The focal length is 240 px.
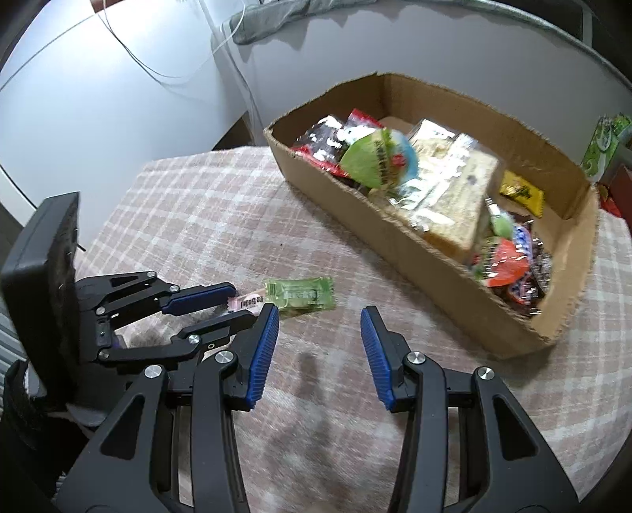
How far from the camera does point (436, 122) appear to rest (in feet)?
0.70

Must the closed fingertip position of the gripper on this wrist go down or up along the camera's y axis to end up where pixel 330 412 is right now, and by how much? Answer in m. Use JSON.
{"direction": "down", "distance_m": 0.065}

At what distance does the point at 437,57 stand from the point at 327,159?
507 millimetres

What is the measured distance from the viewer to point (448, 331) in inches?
5.36

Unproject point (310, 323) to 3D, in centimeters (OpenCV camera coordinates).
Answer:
(-0.4, 5.1, 16.2)

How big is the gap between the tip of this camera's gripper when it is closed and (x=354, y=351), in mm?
40

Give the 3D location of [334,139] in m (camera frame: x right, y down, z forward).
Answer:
(0.014, -0.086, 0.177)

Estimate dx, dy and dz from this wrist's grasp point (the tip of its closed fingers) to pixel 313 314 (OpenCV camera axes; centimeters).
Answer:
(-0.4, 0.9, 3.5)

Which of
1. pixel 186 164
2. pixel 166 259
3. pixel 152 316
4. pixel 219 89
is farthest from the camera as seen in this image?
pixel 219 89

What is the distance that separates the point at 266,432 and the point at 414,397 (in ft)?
0.38

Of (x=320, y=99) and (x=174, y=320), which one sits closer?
(x=174, y=320)

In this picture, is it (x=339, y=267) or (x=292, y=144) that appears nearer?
(x=339, y=267)

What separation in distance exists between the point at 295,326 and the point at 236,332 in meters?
0.04

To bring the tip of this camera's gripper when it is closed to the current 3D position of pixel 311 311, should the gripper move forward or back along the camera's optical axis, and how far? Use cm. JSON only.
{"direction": "forward", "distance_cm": 3.7}

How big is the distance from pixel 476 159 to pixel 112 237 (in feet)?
1.54

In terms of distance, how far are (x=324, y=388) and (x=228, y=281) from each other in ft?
0.38

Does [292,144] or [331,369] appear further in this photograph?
[292,144]

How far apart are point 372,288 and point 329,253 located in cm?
4.3

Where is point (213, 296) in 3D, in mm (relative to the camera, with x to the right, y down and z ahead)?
(-77, 35, 169)

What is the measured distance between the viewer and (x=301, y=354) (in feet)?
0.50

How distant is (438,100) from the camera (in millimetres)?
193

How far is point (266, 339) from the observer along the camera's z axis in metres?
0.09

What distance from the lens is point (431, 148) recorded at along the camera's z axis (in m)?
0.16

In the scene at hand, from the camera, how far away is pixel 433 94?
193 mm

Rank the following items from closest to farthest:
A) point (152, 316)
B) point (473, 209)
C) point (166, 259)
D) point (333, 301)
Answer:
1. point (473, 209)
2. point (333, 301)
3. point (152, 316)
4. point (166, 259)

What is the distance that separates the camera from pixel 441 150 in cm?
15.8

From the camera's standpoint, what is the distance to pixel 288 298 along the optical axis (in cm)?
17.3
